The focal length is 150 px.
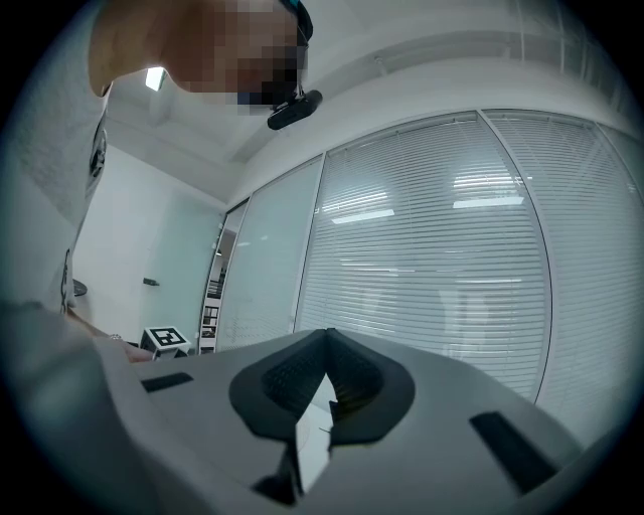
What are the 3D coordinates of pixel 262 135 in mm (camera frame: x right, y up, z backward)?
(-941, 1866, -1894)

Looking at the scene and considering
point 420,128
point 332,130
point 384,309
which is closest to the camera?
point 384,309

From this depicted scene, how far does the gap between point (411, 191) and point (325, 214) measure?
0.472m

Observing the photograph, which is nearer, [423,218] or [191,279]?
[423,218]

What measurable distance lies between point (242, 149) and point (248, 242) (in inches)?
78.08

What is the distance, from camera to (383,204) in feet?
2.215

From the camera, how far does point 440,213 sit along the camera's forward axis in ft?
1.683

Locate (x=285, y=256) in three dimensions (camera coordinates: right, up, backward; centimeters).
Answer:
(-24.4, -0.8, -96.4)

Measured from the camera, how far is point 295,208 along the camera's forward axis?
41.64 inches

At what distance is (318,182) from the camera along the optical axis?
976 millimetres

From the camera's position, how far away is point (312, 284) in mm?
777

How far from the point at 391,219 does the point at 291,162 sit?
117.8 centimetres

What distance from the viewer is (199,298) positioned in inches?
68.73

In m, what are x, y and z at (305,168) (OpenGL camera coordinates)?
(-0.147, 0.727, -1.159)

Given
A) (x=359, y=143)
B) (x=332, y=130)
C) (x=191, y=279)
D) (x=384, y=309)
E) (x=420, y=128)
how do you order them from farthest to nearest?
(x=191, y=279), (x=332, y=130), (x=359, y=143), (x=420, y=128), (x=384, y=309)

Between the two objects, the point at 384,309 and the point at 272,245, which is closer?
the point at 384,309

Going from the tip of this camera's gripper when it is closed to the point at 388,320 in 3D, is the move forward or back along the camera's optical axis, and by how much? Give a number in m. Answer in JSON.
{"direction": "forward", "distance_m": 0.413}

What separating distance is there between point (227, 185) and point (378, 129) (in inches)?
97.59

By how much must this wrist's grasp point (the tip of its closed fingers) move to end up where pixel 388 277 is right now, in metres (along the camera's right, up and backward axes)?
(0.267, -0.031, -0.464)

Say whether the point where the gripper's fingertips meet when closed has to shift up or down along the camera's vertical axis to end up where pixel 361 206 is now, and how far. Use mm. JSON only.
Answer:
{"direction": "up", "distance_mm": 305}

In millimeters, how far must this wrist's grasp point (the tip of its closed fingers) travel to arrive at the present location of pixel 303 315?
699

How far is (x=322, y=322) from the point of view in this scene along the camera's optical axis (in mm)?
677

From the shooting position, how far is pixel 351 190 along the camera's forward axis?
2.677 ft

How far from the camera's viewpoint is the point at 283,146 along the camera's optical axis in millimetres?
1592

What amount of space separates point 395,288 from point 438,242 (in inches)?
9.38

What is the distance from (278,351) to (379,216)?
703 mm

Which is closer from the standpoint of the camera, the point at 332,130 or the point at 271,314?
the point at 271,314
